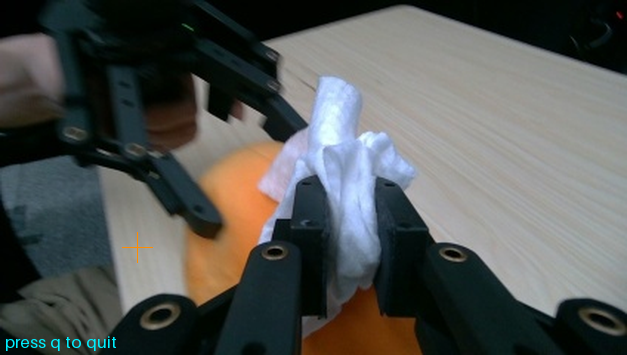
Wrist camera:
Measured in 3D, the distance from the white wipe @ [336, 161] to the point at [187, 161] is 0.272 meters.
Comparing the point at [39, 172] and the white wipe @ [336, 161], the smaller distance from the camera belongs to the white wipe @ [336, 161].
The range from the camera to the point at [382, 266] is 0.079 meters.
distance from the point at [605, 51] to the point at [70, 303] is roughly 2.024 meters
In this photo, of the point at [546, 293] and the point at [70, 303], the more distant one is the point at [70, 303].
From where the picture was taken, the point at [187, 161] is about 0.326 meters away.
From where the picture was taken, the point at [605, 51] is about 1.428 meters away.
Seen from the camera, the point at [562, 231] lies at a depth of 0.243 meters.
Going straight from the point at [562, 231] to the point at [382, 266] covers 0.240 meters.
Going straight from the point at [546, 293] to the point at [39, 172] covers 1.786 meters.
